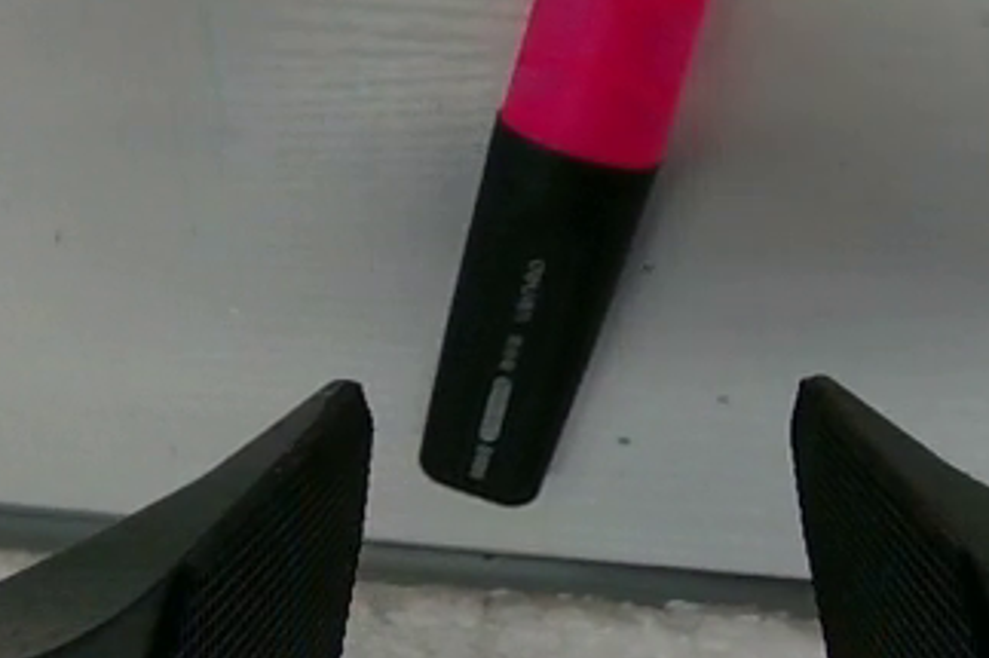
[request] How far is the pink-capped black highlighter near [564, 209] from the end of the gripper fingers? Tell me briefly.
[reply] Estimated at 1.9 inches.
